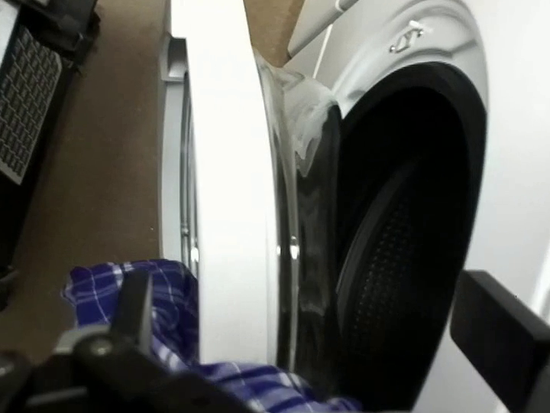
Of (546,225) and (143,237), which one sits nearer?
(546,225)

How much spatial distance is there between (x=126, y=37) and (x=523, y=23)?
855 mm

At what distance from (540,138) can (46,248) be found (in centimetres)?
92.8

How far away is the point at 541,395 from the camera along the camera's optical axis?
99 millimetres

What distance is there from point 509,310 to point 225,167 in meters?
0.232

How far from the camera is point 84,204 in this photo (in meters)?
1.057

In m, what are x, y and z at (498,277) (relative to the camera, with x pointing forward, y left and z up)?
(0.326, -0.120, -0.039)

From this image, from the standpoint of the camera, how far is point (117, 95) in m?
1.075

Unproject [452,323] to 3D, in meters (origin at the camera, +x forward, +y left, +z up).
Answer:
(0.168, -0.050, -0.034)

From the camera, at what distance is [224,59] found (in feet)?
1.189

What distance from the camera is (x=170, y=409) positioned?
86 mm

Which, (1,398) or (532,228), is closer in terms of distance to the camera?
(1,398)

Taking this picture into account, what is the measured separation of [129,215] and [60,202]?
136 mm

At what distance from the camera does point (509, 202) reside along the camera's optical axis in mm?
338

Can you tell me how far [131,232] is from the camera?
107.9 centimetres

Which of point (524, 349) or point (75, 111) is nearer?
point (524, 349)

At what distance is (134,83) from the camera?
1.083m

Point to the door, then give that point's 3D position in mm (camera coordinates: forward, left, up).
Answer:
(233, 181), at (350, 27, 15)
